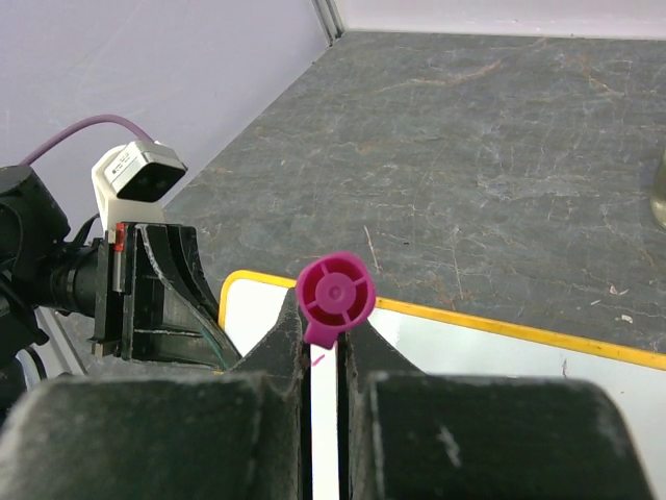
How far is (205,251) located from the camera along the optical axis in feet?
1.782

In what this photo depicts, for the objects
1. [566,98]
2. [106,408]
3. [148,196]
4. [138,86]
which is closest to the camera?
[106,408]

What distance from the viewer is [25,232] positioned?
0.951 feet

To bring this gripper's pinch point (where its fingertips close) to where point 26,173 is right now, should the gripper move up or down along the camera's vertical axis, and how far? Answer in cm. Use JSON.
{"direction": "up", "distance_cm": 7.5}

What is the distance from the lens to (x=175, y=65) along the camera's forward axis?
65.4 cm

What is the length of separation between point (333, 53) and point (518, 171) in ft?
1.513

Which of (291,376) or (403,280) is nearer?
(291,376)

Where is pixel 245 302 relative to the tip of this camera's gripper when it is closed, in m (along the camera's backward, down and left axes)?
(-0.133, 0.018, 0.057)

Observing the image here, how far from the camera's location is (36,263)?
0.304 m

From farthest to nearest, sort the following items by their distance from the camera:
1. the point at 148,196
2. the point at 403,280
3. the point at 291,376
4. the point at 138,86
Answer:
the point at 138,86 > the point at 403,280 > the point at 148,196 > the point at 291,376

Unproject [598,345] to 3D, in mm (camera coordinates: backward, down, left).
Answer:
(-171, 40, -114)

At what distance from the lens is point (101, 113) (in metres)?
0.606

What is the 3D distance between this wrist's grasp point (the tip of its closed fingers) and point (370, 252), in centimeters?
29.0

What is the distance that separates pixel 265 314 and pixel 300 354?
0.582 feet

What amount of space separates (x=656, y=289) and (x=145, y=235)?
384 mm

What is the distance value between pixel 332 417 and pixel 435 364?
0.074 meters

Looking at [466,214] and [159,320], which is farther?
[466,214]

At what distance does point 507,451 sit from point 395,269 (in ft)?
1.258

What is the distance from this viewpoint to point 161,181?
31.5 centimetres

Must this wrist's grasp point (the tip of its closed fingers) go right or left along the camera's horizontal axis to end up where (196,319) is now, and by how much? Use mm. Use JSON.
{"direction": "left", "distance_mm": 93}

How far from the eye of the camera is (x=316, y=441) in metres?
0.244

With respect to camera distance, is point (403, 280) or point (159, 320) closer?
point (159, 320)

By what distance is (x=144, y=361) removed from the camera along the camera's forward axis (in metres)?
0.286

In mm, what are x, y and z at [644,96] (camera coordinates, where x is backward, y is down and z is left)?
(-419, -161, -327)

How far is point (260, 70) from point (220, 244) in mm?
399

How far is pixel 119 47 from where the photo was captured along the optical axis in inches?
23.28

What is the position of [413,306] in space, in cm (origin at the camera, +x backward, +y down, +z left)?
(-21.7, 3.0, -4.4)
